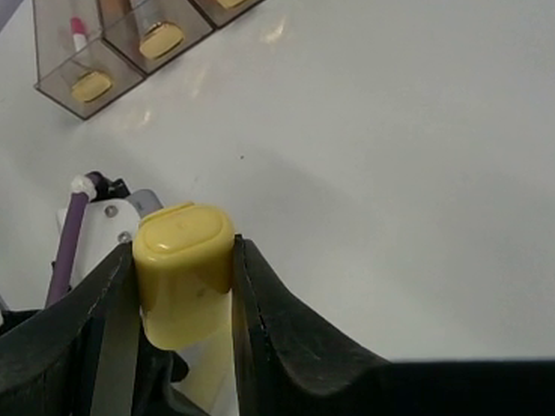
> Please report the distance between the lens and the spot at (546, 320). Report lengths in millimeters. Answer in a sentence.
From the viewpoint of this photo, the spot at (546, 320) is 313 mm away.
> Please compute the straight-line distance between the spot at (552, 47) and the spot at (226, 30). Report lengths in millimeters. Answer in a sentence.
Measured point to point, the spot at (552, 47) and the spot at (226, 30) are 253 mm apart.
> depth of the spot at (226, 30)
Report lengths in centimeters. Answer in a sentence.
Measured from the camera, the spot at (226, 30) is 50.1 cm away.
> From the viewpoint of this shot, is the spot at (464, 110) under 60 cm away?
Yep
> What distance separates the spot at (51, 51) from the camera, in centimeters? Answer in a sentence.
Measured from the camera, the spot at (51, 51) is 54.2 cm away.
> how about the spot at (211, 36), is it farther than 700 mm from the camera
Nope
